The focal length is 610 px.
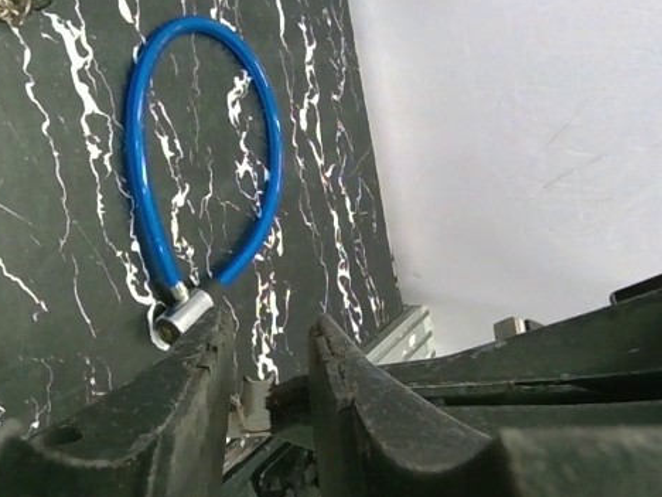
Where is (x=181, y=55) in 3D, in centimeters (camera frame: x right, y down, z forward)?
(-11.4, -14.7, 45.8)

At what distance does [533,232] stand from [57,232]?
52.9 cm

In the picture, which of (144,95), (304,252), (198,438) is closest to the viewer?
(198,438)

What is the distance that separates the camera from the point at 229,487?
0.477 meters

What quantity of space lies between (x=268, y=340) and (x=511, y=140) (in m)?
0.362

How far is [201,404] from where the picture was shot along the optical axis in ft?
0.298

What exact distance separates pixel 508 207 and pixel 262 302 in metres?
0.336

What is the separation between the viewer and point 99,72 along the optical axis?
1.281 ft

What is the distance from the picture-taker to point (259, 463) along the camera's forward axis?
1.679ft

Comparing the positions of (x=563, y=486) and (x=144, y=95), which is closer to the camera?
(x=563, y=486)

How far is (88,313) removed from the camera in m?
0.372

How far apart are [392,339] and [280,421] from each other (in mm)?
598

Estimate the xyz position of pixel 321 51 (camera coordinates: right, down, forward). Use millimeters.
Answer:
(-11, -206, 642)

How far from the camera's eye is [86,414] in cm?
8.1

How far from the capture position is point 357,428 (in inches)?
3.12

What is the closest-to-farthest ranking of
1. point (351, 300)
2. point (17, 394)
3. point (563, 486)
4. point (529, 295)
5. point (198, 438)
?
point (563, 486), point (198, 438), point (17, 394), point (351, 300), point (529, 295)

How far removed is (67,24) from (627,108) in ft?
1.737

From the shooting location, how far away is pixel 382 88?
747mm

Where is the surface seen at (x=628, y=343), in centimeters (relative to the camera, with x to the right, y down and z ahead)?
(6.6, 2.1, 14.2)

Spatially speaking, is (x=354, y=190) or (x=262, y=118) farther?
(x=354, y=190)

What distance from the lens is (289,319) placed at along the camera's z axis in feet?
1.844

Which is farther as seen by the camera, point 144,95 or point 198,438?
point 144,95

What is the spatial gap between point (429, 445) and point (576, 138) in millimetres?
653
